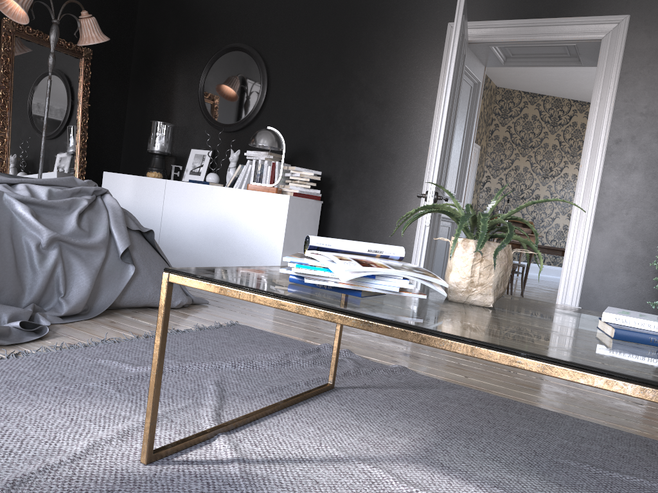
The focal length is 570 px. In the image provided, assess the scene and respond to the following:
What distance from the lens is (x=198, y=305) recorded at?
4.04 metres

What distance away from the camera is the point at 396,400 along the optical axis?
250cm

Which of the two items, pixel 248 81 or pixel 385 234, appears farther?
pixel 248 81

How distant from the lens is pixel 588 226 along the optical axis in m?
4.31

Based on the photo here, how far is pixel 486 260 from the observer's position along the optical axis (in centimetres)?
166

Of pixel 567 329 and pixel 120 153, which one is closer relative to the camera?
pixel 567 329

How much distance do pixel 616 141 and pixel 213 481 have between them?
393 cm

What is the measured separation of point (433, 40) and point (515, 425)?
364 centimetres

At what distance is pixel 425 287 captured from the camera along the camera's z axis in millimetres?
2016

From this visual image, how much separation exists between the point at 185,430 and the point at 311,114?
4.18m

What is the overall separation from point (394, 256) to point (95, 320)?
7.02 ft

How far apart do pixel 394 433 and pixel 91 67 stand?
5813 mm

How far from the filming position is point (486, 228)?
1.56m

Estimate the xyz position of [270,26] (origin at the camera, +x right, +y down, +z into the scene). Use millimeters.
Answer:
(-591, -2352, 5790)

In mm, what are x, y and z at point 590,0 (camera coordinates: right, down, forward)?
(1991, -1955, 4331)

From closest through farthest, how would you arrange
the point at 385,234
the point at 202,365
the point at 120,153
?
the point at 202,365 → the point at 385,234 → the point at 120,153

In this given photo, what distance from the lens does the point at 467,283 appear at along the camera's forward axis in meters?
1.68

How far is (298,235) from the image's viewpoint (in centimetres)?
511

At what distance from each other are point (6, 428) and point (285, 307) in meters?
1.00

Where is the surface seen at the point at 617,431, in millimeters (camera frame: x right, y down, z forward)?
(1269, 764, 2509)

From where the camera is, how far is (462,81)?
16.1ft

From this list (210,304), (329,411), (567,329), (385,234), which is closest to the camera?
(567,329)

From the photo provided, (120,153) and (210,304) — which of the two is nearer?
(210,304)
